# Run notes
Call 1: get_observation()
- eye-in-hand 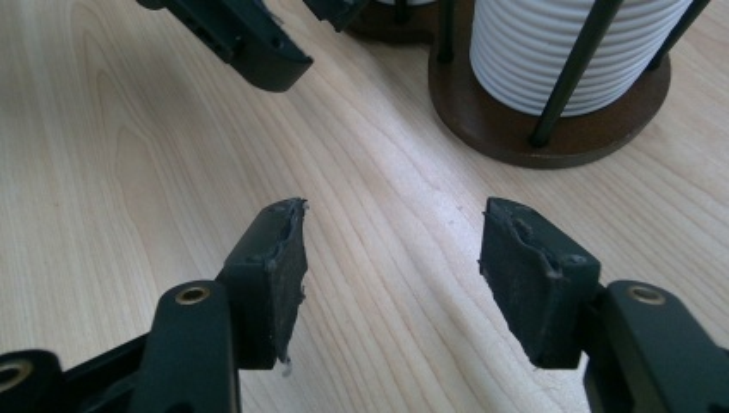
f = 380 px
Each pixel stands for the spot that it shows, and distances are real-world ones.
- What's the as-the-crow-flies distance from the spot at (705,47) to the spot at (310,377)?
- 23.9 centimetres
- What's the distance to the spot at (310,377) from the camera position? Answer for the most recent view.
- 15.2 centimetres
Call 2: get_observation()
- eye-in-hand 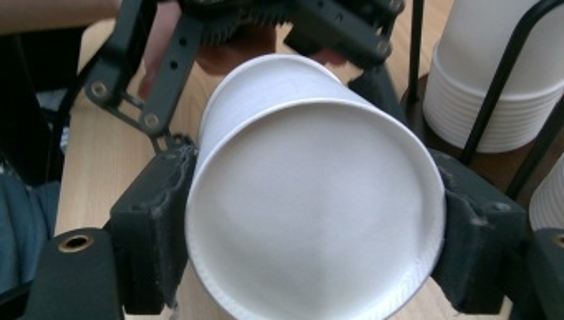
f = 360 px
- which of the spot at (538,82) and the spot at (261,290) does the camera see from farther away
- the spot at (538,82)
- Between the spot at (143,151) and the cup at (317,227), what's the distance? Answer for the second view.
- 26.4 centimetres
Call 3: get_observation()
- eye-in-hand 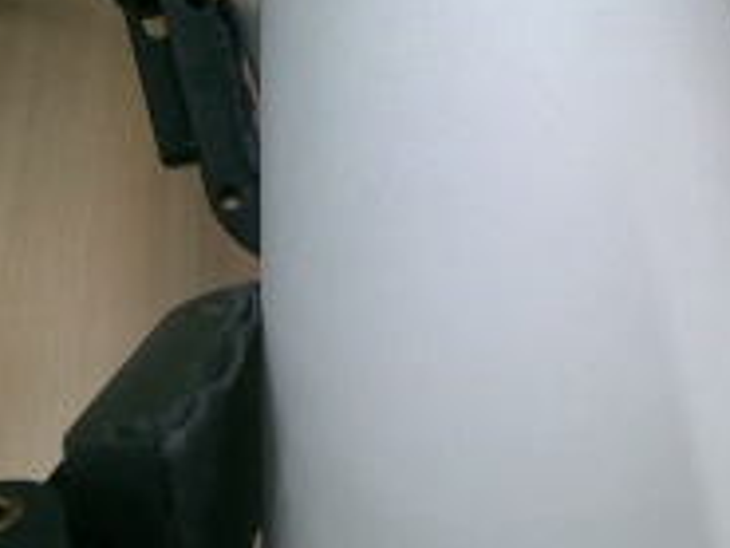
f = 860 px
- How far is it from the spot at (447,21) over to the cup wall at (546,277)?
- 2.8 centimetres
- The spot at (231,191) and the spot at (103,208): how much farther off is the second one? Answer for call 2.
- 20.4 centimetres
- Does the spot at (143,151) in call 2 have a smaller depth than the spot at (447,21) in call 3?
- no
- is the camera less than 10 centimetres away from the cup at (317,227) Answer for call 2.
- yes
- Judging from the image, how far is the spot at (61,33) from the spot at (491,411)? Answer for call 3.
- 32.2 centimetres
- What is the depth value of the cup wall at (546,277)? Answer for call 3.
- 6.6 centimetres
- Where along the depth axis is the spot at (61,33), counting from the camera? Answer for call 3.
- 34.2 centimetres
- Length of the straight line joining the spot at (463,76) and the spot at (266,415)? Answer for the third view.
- 3.6 centimetres
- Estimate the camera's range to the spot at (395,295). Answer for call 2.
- 8.1 centimetres
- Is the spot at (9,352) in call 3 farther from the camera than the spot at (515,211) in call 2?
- yes
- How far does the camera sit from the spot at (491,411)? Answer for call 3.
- 6.3 centimetres
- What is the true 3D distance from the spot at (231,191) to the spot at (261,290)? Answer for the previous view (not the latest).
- 2.4 centimetres
